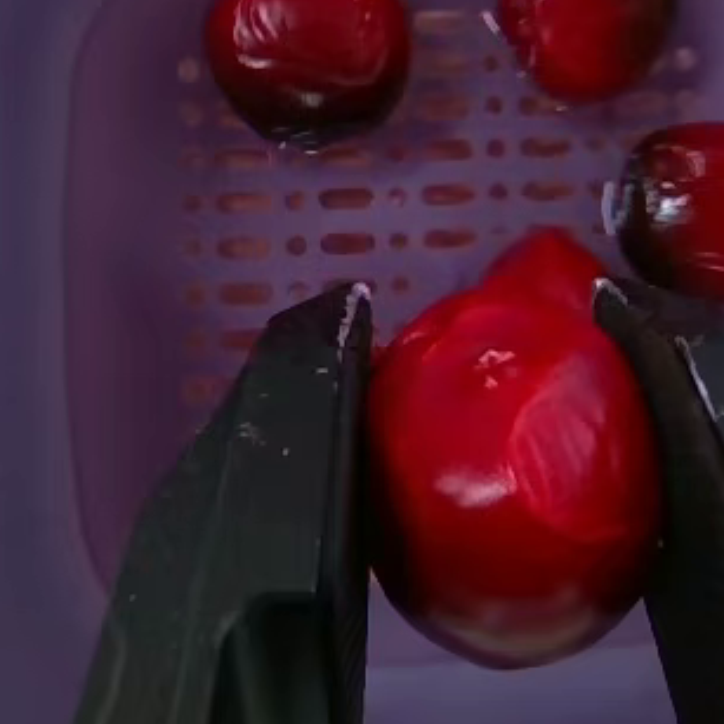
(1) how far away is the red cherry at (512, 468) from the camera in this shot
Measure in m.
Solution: 0.069
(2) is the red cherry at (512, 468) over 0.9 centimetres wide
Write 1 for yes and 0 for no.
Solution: 1
